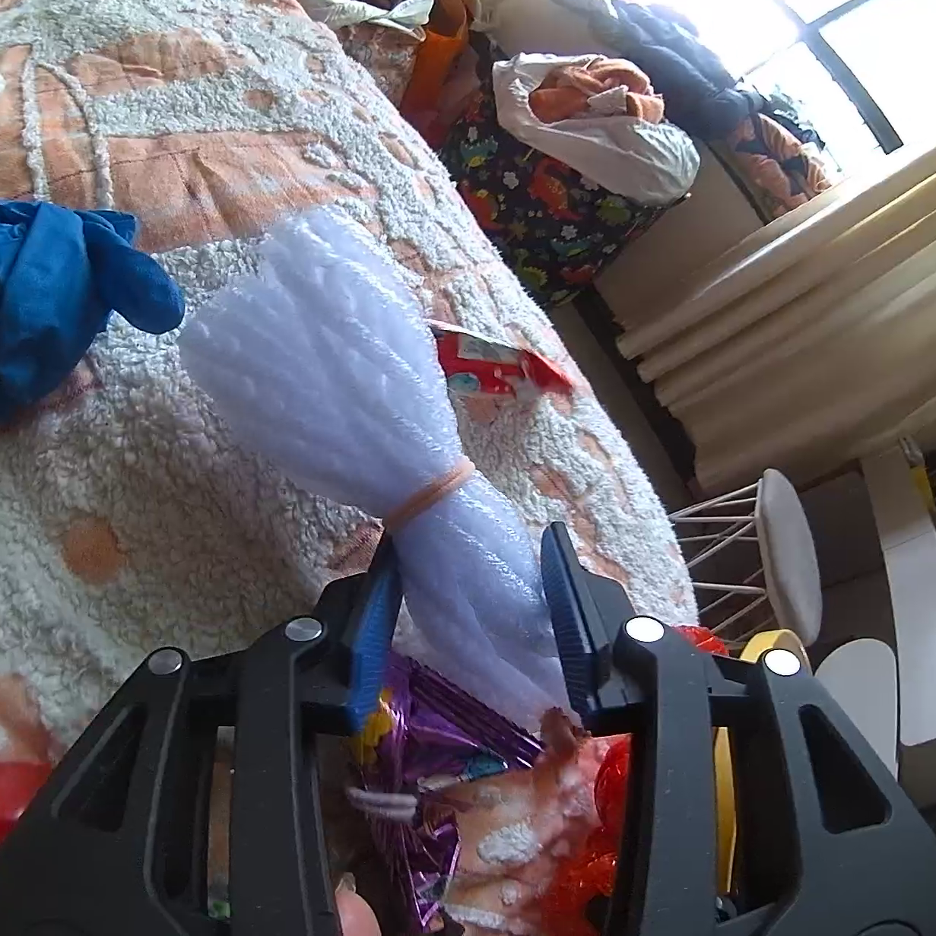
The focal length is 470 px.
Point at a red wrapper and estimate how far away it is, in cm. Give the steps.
Position in the image: (499, 363)
Opposite edges: (489, 396), (506, 343)
Apparent size = √((506 - 489)² + (396 - 343)²) = 56 px
Physical size ≈ 2.1 cm
Distance = focal length × physical size / apparent size = 470 × 2.1 / 56 = 17.6 cm
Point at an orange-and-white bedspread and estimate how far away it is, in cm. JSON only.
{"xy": [89, 556], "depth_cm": 7.9}
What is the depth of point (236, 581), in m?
0.10
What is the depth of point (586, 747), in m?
0.15
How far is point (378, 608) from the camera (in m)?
0.09
